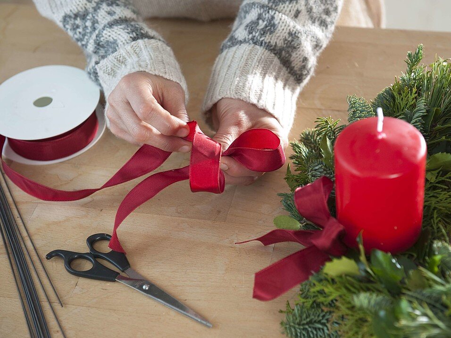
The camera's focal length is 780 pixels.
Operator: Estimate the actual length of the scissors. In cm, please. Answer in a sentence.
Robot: Judging from the image, the scissors is about 15.4 centimeters long.
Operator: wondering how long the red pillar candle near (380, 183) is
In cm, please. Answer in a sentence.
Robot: Taking its longest dimension, the red pillar candle near (380, 183) measures about 10.6 centimeters.
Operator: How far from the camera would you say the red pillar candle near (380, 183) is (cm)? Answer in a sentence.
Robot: The camera is separated from the red pillar candle near (380, 183) by 57.0 centimeters.
